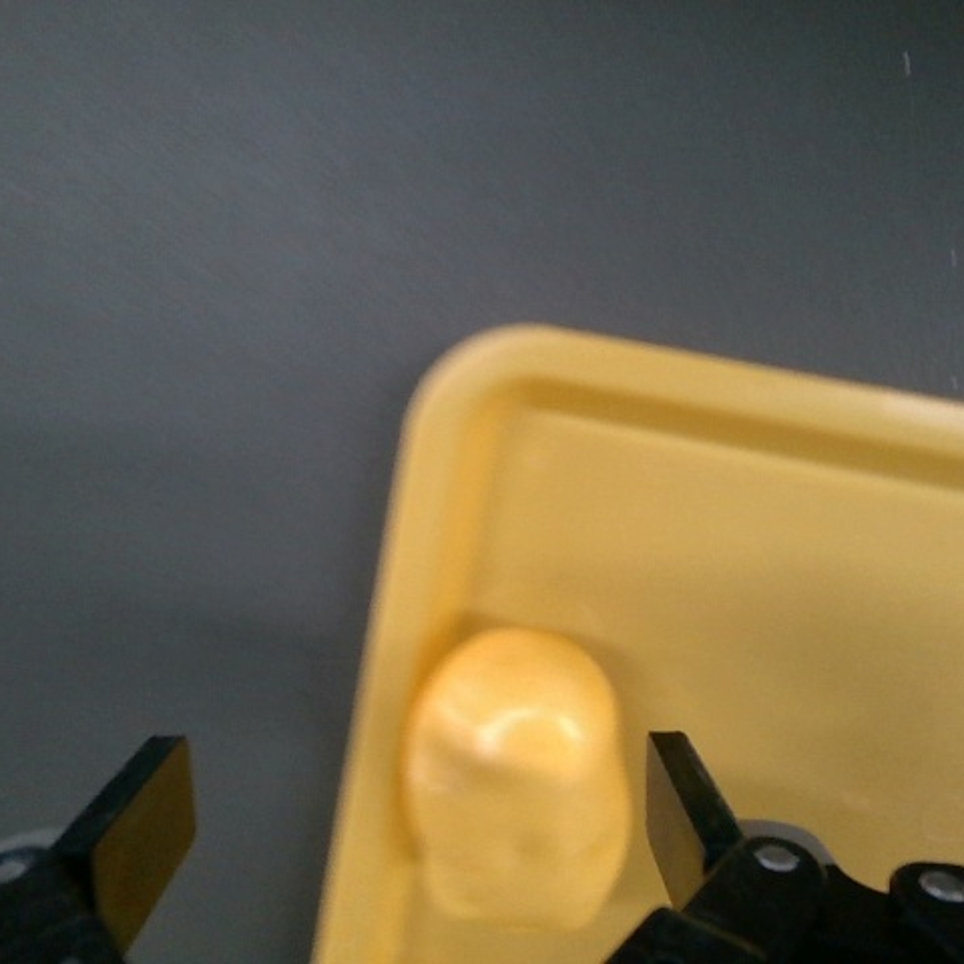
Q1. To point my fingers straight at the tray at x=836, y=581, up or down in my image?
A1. Up, in its own frame.

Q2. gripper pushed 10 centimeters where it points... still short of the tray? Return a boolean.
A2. false

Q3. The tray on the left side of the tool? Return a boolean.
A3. false

